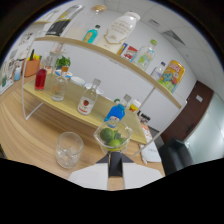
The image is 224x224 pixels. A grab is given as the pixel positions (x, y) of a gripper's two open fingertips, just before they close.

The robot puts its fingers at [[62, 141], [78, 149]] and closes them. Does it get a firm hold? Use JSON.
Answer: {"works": false, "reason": "too_narrow"}

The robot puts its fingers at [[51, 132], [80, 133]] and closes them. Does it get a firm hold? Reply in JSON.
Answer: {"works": false, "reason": "slips"}

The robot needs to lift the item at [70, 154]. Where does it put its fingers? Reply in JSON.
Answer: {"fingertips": [[53, 141], [84, 152]]}

